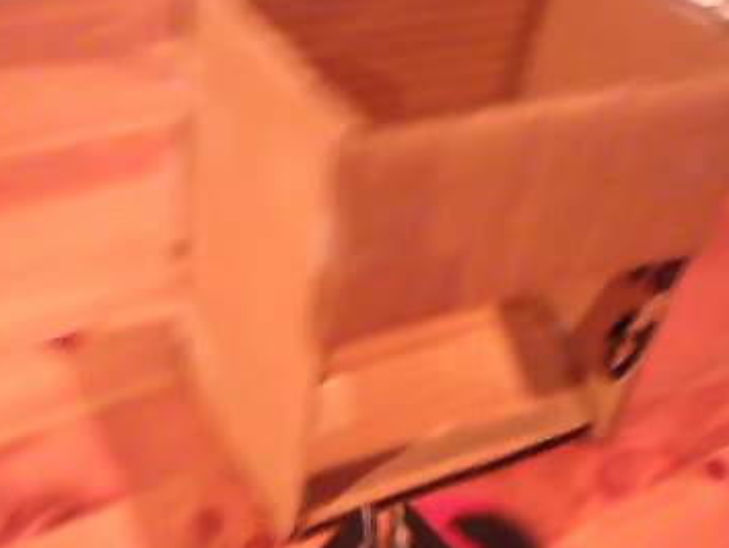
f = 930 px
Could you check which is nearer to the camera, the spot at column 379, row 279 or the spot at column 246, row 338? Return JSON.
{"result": "spot at column 379, row 279"}
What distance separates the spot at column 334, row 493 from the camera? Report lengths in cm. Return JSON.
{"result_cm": 34}
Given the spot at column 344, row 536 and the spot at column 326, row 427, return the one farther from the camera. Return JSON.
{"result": "spot at column 326, row 427"}
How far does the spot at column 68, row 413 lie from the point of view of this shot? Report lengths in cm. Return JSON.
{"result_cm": 37}
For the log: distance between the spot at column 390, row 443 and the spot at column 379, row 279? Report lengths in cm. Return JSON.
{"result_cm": 12}
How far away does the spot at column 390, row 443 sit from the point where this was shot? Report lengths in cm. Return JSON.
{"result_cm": 35}
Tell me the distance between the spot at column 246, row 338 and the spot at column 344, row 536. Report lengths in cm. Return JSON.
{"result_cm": 21}
